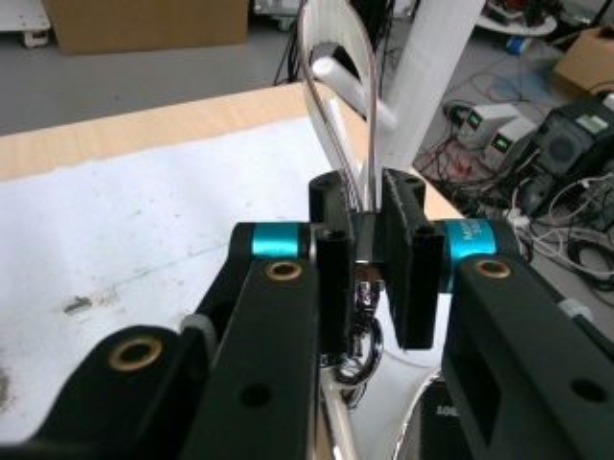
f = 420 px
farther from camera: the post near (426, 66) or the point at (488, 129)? the point at (488, 129)
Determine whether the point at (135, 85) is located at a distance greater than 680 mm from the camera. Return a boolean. true
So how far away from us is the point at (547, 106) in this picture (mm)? 1997 mm
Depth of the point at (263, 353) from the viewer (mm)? 57 mm
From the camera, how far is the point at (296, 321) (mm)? 63 mm
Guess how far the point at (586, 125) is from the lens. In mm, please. 1202 mm
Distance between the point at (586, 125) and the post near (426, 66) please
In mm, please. 1347 mm
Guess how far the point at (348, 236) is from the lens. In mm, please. 89 mm
